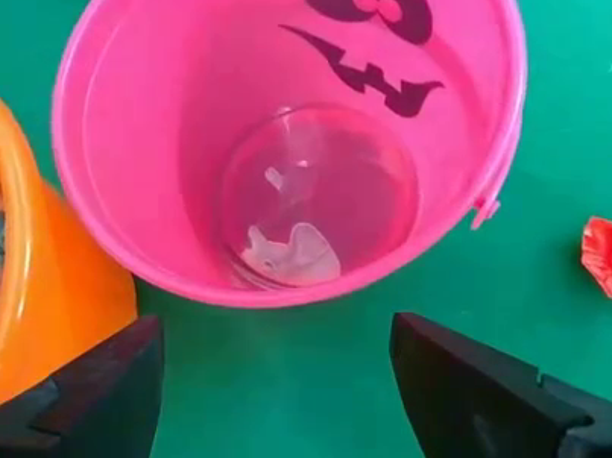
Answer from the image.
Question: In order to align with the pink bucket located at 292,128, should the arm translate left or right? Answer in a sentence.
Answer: From the hand's current position, the pink bucket located at 292,128 is to the right.

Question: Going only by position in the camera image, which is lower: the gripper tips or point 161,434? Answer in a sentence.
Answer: Point 161,434 is lower in the camera image.

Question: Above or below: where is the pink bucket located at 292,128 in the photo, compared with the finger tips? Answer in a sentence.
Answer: In the photo, the pink bucket located at 292,128 is above the finger tips.

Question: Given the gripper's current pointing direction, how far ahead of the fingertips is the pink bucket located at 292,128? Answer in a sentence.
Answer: To be level with the pink bucket located at 292,128, the gripper must still advance 18 centimeters.

